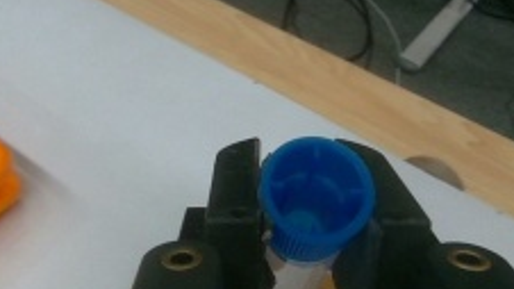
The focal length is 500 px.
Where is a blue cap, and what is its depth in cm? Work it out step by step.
Position in the image: (317, 192)
Opposite edges: (304, 137), (331, 255)
Size in the image = √((331 - 304)² + (255 - 137)²) = 121 px
True size ≈ 1.9 cm
Distance from the camera = focal length · true size / size in the image = 500 · 1.9 / 121 = 7.9 cm
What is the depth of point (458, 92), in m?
1.376
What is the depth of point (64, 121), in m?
0.352
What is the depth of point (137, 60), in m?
0.401
